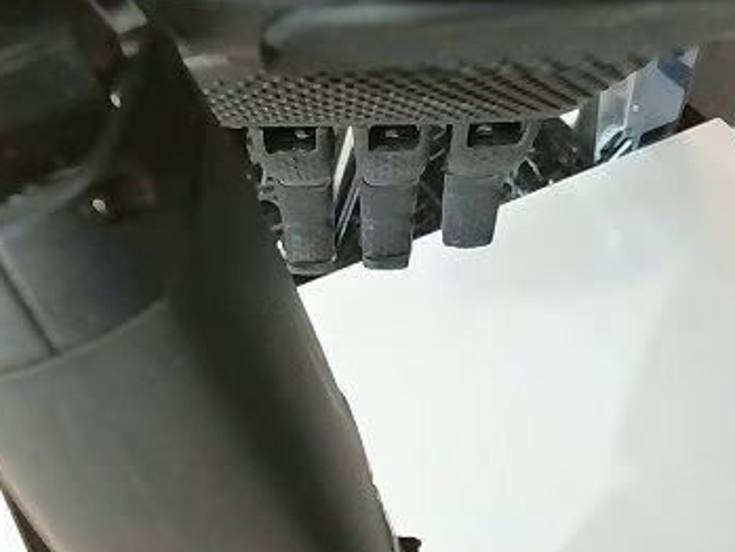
**Please tell me the depth of the surface at [319, 422] as seen from the camera.**
Roughly 71 mm from the viewpoint.

**Please tell me the depth of the surface at [439, 123] as seen from the camera.**
Roughly 114 mm from the viewpoint.

**Please tell me the depth of the surface at [704, 26] as seen from the camera.**
Roughly 69 mm from the viewpoint.

